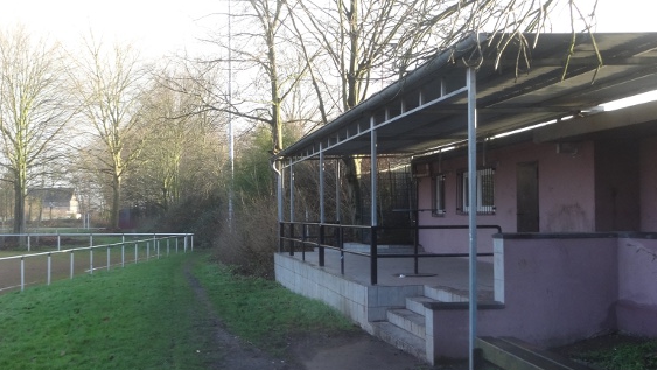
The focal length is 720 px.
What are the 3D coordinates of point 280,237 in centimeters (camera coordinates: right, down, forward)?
(-113, 123, 1677)

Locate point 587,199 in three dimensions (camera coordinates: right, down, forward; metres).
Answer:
(3.66, 0.21, 10.62)

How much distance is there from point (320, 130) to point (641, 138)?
515 cm

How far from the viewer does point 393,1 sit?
23.2 ft

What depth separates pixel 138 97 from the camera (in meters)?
40.8

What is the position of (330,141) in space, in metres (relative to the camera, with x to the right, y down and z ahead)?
(0.03, -0.84, 14.07)

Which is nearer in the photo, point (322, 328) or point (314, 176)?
point (322, 328)

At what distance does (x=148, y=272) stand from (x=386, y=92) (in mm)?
13596

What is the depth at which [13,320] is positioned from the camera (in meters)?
11.0

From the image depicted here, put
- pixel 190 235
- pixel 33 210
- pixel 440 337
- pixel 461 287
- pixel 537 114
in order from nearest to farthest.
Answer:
pixel 440 337, pixel 461 287, pixel 537 114, pixel 190 235, pixel 33 210

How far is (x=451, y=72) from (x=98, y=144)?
37586mm

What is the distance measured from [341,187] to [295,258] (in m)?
3.53

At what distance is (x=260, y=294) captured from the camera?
47.2ft

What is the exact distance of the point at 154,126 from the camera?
35653 millimetres

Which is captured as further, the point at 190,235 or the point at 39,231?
the point at 39,231

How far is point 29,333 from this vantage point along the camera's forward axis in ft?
32.5

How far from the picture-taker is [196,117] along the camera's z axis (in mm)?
27047

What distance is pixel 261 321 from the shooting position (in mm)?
11011

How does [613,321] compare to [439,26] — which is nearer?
[439,26]

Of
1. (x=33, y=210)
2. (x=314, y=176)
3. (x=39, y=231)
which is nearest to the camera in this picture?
(x=314, y=176)

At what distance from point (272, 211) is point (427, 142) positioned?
642 centimetres

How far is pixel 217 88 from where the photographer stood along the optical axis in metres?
22.6

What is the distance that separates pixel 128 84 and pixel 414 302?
35325 mm
